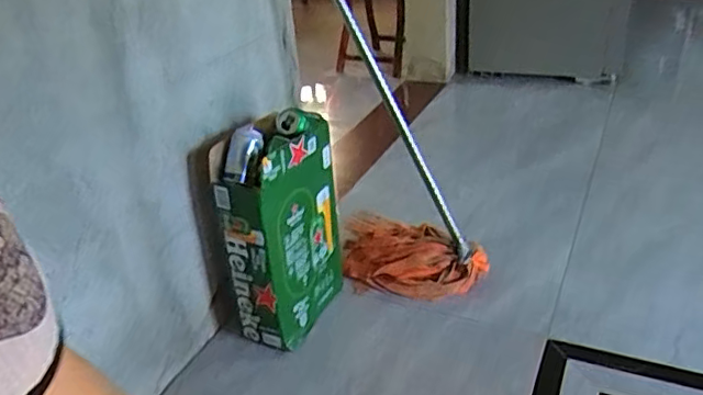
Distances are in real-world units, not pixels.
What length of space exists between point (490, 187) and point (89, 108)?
1324 millimetres

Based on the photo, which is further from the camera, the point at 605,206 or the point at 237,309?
the point at 605,206

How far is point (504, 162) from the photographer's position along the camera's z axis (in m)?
2.10

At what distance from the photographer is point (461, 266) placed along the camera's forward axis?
1.51 meters

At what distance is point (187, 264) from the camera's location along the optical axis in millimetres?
1320

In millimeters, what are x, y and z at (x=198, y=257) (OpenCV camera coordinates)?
(-333, 130, 1356)

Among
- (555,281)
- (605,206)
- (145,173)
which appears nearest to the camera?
(145,173)

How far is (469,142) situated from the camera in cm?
227.1

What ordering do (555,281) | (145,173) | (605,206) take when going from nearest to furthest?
(145,173)
(555,281)
(605,206)

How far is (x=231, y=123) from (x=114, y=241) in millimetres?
357

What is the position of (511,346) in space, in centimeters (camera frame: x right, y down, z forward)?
(34.8, 32.4, 135.9)

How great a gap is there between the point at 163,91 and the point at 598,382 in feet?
3.35

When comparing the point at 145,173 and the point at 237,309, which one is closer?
the point at 145,173

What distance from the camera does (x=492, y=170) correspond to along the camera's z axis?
2080 millimetres

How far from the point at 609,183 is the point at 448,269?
0.78 metres

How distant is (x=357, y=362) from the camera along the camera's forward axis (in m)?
1.34

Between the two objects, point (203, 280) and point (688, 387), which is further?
point (203, 280)

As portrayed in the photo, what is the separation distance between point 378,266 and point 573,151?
0.91 meters

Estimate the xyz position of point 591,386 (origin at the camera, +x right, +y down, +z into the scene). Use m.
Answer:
(0.479, 0.378, 1.244)

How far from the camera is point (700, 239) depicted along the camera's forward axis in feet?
5.47

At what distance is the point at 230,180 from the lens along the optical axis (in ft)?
4.02

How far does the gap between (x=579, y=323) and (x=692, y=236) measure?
0.53 m

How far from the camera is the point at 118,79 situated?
1053 millimetres
